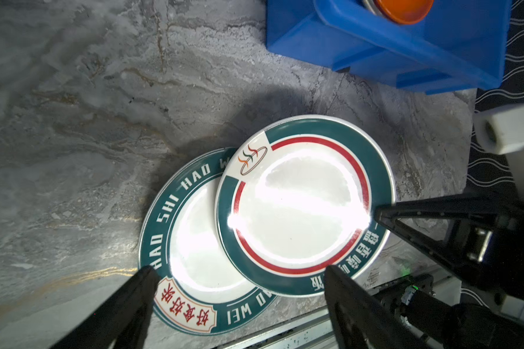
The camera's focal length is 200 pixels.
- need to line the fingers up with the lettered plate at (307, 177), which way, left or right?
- Right, I think.
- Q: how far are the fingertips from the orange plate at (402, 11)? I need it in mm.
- It measures 376 mm.
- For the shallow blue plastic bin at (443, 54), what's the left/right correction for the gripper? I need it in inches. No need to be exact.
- It's 8 in right.
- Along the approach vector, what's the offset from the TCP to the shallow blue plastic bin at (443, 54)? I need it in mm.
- 168 mm.
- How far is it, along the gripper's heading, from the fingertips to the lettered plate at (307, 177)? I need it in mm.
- Roughly 117 mm ahead of the tips.
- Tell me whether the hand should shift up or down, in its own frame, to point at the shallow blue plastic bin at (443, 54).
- Go up.
